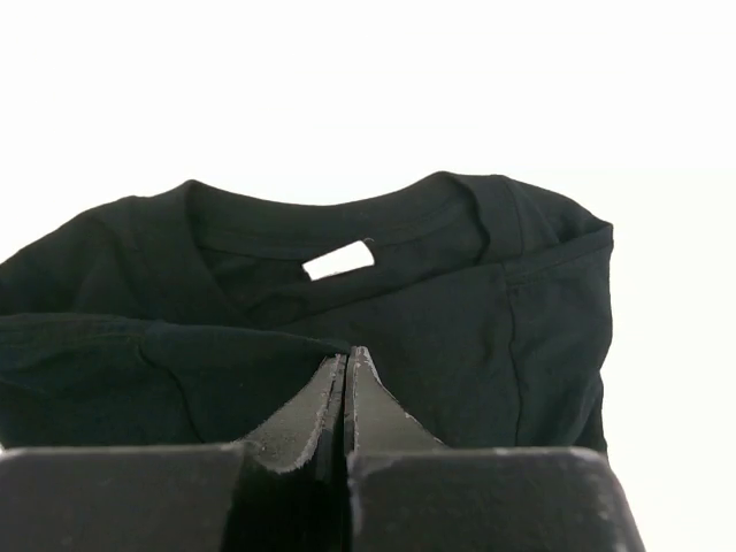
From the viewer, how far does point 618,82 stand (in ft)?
0.95

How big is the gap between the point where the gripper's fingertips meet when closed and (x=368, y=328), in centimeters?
8.4

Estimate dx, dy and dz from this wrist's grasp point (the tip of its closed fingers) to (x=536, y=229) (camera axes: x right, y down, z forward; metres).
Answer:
(0.099, -0.053, 0.104)

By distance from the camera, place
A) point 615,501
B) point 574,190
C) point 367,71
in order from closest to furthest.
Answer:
point 615,501
point 367,71
point 574,190

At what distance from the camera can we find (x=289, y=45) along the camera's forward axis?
0.22 metres

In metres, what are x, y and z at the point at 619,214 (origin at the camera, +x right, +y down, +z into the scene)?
(0.154, -0.041, 0.281)

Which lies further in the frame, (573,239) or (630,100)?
(630,100)

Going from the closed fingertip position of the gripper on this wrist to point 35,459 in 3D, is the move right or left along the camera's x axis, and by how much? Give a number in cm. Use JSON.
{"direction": "left", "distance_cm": 1.7}

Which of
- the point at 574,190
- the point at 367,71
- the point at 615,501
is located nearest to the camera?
the point at 615,501

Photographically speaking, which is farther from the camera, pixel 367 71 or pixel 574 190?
pixel 574 190

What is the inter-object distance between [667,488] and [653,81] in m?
0.27

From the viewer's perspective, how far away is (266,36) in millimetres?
219

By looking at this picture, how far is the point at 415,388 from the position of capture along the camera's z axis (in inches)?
9.08

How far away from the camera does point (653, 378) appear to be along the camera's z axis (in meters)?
0.28

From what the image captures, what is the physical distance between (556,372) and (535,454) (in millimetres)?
234

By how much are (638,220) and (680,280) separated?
51 millimetres

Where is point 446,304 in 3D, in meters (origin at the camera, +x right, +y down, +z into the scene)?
(0.038, 0.013, 0.238)

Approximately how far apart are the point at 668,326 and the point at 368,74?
0.800 ft

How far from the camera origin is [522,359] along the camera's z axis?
242 millimetres

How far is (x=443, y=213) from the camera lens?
24.8 cm

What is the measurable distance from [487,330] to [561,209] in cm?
8.7

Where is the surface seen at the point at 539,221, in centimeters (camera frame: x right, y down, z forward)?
(9.3, -3.3, 25.3)

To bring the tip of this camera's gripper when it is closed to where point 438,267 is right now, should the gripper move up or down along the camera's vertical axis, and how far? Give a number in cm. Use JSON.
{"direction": "up", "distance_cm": 3.1}

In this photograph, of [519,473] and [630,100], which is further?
[630,100]

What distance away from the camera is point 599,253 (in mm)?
258

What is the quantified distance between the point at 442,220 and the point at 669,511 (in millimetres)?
234

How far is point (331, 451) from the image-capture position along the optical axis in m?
0.07
